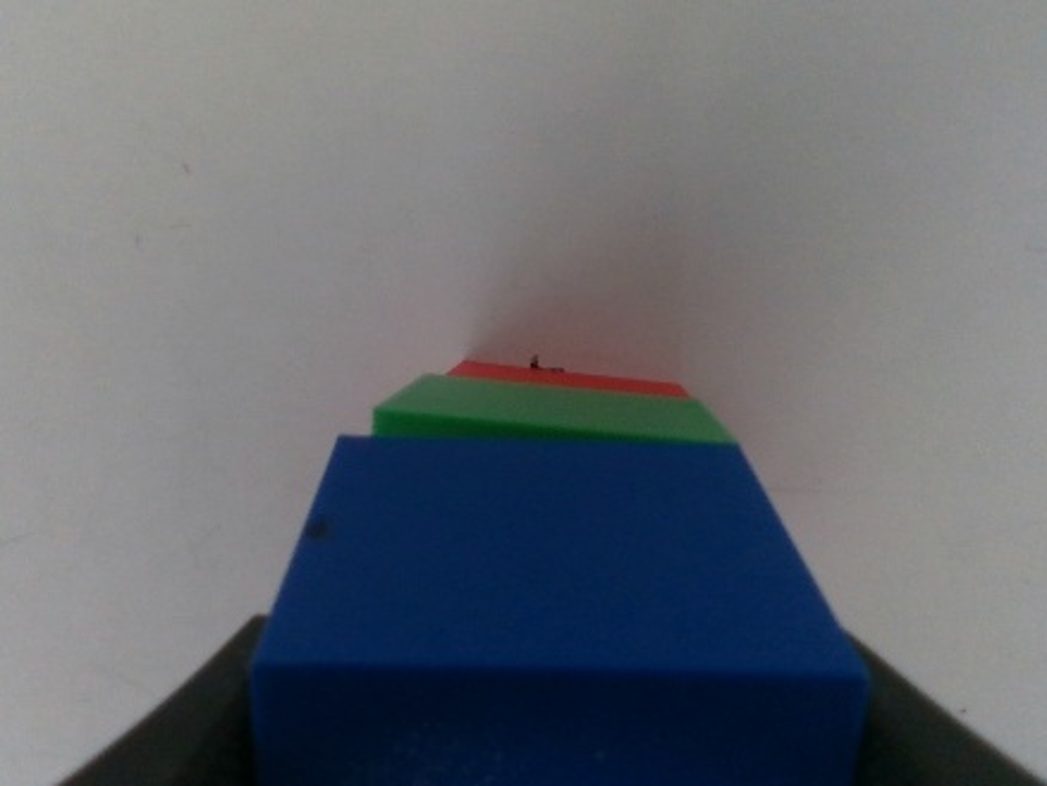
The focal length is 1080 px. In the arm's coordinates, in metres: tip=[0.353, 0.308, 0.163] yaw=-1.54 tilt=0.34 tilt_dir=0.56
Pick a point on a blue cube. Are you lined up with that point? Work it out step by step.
Blue cube: at (548, 576)
Going straight down, the gripper lands at: (538, 696)
Error right in the image ≈ 0.001 m
Error up in the image ≈ 0.013 m
Image right, in the arm's axes = (cos(yaw), sin(yaw)) = (cos(-1.54), sin(-1.54)) = (0.031, -1.000)
Image up, in the arm's axes = (-sin(yaw), cos(yaw)) = (1.000, 0.031)
Move = error right · image right + error up · image up = 0.001 · (0.031, -1.000) + 0.013 · (1.000, 0.031) = (0.013, -0.001) m
Target = tip + move = (0.353, 0.308) + (0.013, -0.001) = (0.366, 0.307) m
Distance to move = √(0.013² + (-0.001)²) = 0.013 m
Lined up (within 0.02 m)? 0.013 < 0.02, so yes
